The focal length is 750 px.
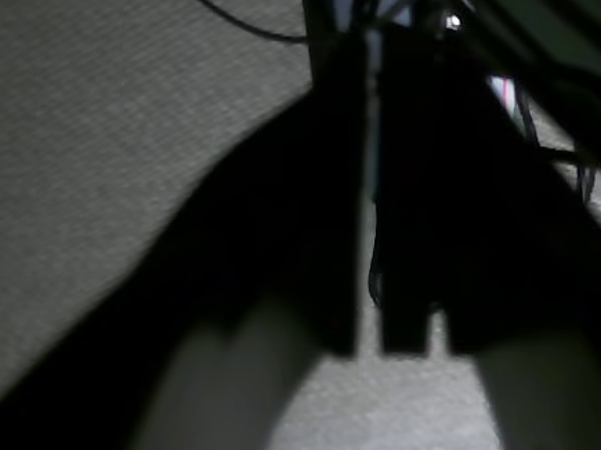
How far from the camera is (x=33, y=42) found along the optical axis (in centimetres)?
67.0

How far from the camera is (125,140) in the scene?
0.72m

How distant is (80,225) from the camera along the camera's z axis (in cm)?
76.4

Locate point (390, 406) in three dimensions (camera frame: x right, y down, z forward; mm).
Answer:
(110, 215, 908)

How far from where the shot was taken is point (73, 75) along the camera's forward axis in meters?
0.68

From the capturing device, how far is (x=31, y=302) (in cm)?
81.1

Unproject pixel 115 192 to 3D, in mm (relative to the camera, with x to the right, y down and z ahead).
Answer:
(-172, -33, 746)

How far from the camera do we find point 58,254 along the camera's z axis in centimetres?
78.1

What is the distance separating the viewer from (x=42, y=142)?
718 mm

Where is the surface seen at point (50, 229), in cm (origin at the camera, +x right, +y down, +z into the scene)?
(-23.7, 0.2, 76.7)

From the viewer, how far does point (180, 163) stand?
730 millimetres

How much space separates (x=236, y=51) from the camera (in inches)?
26.47
